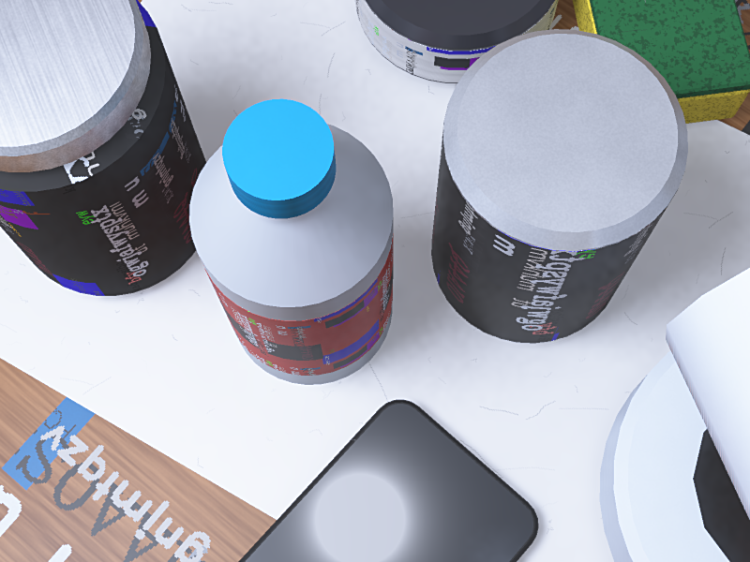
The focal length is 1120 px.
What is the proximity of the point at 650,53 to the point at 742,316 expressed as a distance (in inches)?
7.19

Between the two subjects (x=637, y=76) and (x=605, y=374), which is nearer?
(x=637, y=76)

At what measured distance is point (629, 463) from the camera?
37.9cm

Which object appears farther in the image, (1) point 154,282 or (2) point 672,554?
(1) point 154,282

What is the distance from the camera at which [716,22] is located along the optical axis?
43.8 centimetres

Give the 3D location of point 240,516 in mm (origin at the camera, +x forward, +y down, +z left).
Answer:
(409, 86, 49)

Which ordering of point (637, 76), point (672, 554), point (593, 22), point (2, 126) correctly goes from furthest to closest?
point (593, 22) → point (672, 554) → point (637, 76) → point (2, 126)

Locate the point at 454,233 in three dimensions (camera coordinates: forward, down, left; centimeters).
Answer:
(36.7, -1.5, -2.6)

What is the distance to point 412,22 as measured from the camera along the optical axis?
1.425ft

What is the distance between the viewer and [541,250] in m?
0.331

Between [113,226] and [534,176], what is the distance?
5.53 inches

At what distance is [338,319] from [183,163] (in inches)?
3.20

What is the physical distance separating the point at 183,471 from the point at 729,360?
0.214 metres

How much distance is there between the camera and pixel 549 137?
335 mm

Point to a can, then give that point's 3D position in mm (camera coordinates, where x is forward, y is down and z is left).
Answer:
[551, 181], at (331, -29, -52)

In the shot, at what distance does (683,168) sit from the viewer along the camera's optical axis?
0.335m

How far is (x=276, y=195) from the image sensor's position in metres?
0.296

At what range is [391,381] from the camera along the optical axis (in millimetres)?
424
